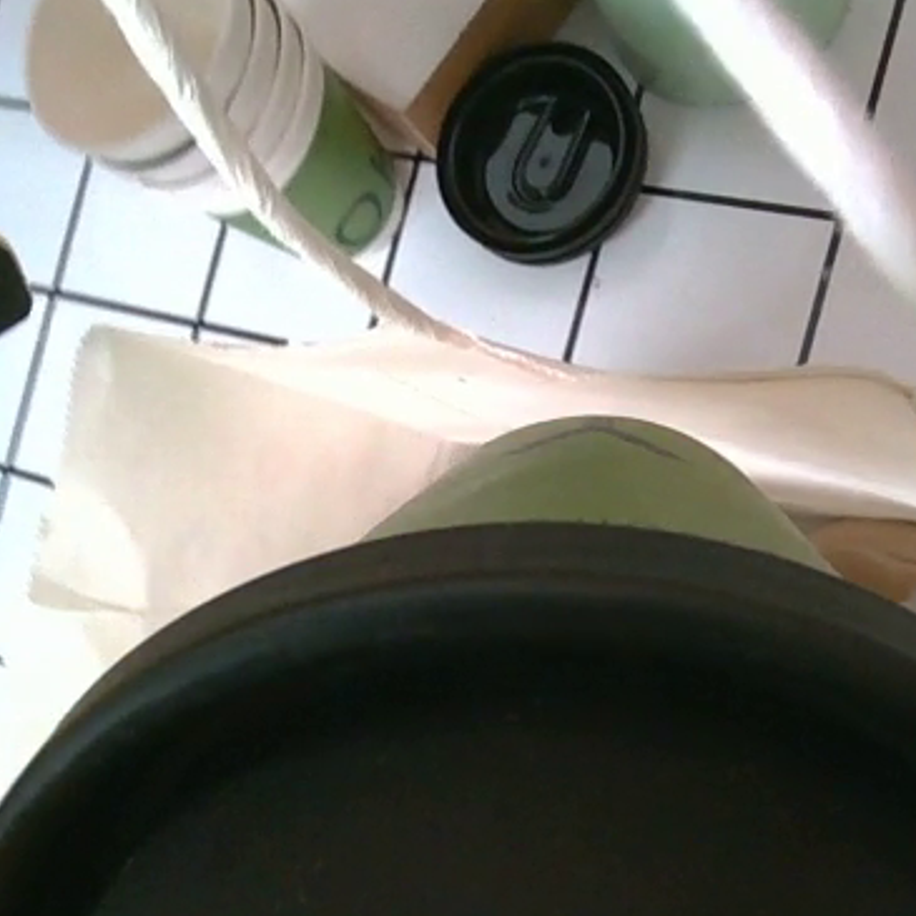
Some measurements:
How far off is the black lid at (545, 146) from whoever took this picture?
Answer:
43.0 centimetres.
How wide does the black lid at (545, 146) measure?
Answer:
9.1 centimetres.
